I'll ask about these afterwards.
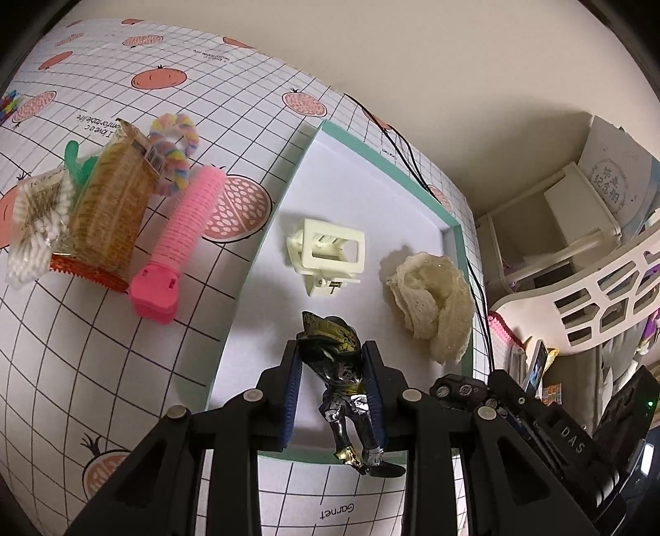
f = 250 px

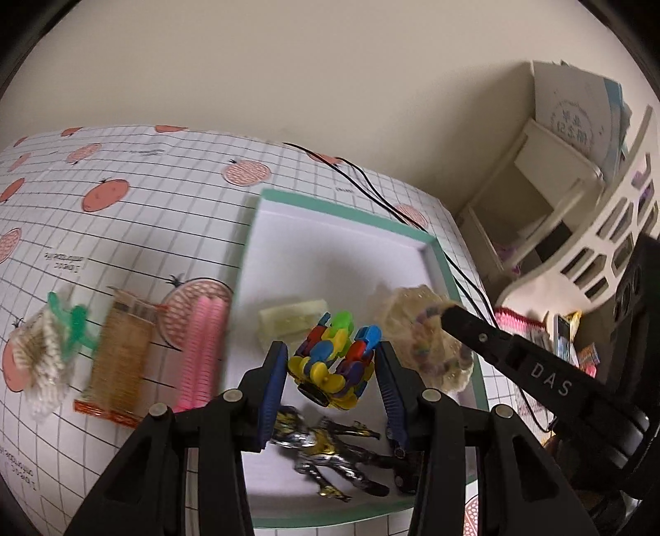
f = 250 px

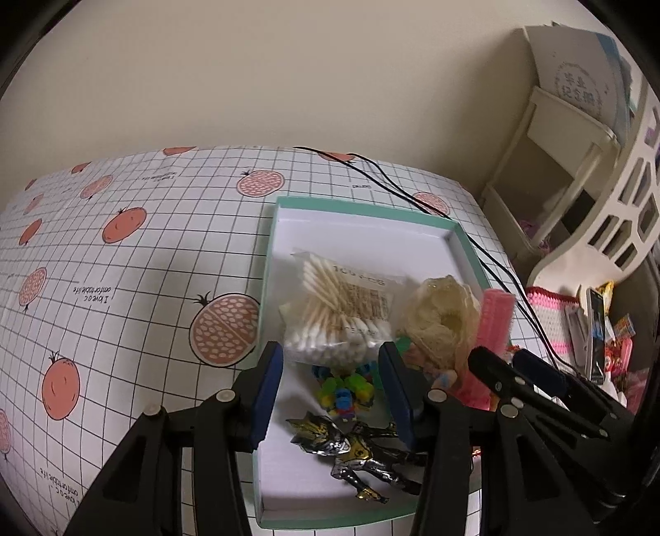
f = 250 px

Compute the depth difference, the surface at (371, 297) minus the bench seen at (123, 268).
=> -4.5 cm
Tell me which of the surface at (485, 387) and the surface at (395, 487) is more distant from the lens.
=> the surface at (485, 387)
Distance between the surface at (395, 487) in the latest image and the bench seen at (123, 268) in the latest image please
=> 32.2 cm
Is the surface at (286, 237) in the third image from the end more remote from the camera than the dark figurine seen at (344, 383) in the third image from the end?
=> yes
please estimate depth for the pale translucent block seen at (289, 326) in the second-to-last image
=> 17.5 cm
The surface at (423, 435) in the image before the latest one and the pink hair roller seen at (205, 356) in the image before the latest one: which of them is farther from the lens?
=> the pink hair roller seen at (205, 356) in the image before the latest one
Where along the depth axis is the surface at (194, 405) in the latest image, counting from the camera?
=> 15.6 cm
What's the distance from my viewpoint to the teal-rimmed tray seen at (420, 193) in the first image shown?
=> 29.4 cm
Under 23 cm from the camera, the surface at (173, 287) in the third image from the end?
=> yes
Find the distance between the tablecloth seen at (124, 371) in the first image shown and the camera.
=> 10.1 cm
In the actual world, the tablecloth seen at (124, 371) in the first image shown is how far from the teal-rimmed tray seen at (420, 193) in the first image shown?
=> 34.3 cm
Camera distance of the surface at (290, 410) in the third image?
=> 16.7 cm
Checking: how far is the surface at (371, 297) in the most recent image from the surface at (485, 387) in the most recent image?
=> 11.6 cm
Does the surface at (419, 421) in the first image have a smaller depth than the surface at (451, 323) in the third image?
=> yes
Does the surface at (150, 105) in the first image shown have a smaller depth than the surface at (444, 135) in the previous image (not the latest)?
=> yes
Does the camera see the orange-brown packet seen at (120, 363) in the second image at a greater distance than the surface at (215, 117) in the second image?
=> no
